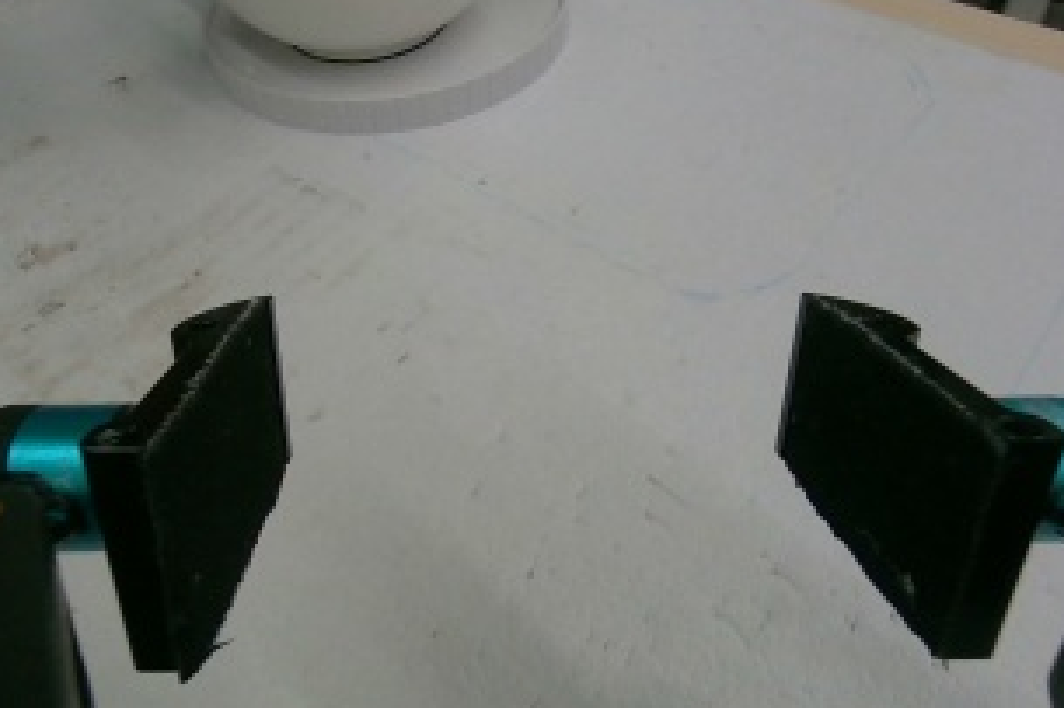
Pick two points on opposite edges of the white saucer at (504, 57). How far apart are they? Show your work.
Physical size ≈ 15.0 cm
Edges: (221, 81), (564, 35)
Apparent size = sqrt((564 - 221)^2 + (81 - 35)^2) = 346 px
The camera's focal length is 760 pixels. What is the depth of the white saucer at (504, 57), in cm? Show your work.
Depth = focal length * physical size / apparent size = 760 * 15.0 / 346 = 32.9 cm
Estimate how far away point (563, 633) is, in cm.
18.3
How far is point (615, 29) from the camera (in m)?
0.348
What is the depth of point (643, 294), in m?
0.248
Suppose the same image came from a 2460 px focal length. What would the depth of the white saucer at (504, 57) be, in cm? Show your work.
Depth = focal length * physical size / apparent size = 2460 * 15.0 / 346 = 106.6 cm
